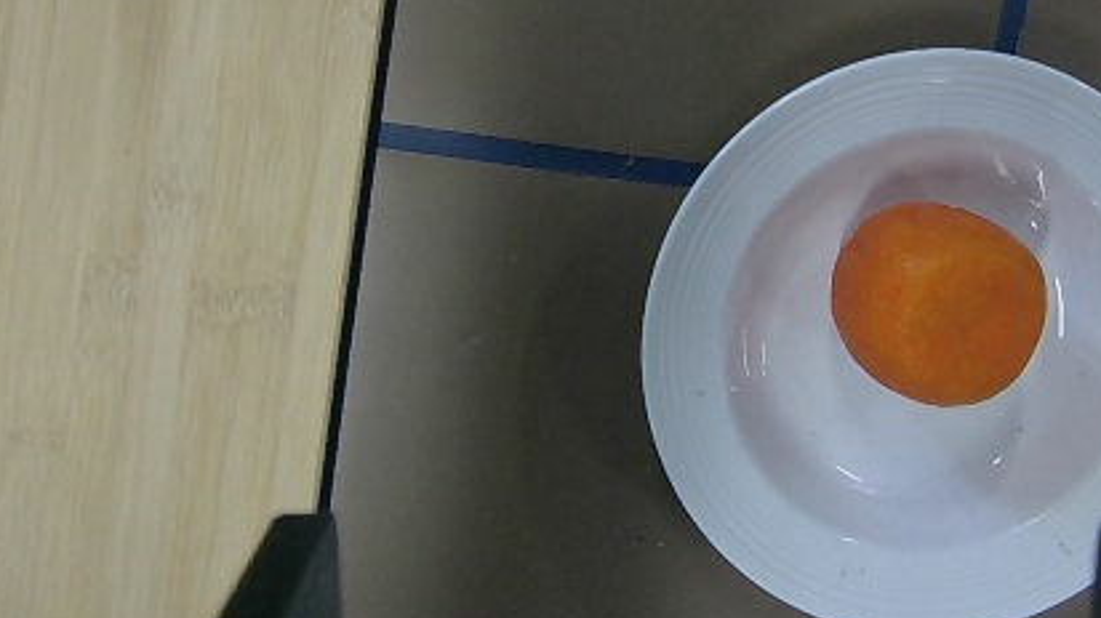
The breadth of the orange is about 2.9 in.
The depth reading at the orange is 16.5 in.
